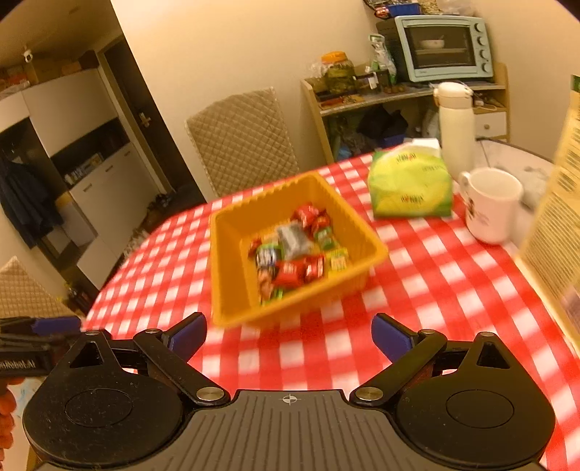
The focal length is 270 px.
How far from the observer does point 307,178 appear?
0.490 metres

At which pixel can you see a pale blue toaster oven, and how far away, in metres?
(442, 47), 0.759 metres

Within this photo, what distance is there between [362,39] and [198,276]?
1283 mm

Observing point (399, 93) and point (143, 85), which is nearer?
point (399, 93)

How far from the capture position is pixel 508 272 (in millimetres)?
269

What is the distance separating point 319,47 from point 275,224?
106.1 centimetres

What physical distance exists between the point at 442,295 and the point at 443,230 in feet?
0.400

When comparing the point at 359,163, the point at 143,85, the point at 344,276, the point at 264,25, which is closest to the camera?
the point at 344,276

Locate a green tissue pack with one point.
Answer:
(410, 185)

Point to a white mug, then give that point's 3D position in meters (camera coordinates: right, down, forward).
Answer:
(493, 207), at (0.258, -0.055, 0.270)

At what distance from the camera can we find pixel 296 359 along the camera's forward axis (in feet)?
0.975

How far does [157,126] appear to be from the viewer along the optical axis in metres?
2.708

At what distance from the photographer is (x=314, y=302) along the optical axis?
32.6 cm

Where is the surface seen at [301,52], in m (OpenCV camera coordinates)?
(0.055, -0.942, 1.039)

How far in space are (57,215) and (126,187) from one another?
0.886 m

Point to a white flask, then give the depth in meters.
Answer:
(455, 123), 0.364 meters

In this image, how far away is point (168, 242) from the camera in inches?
24.58

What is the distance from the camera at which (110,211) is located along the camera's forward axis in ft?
7.187

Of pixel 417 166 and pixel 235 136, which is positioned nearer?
pixel 417 166

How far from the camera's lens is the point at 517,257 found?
27.3 cm

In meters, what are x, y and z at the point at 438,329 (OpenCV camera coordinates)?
(0.166, 0.088, 0.262)
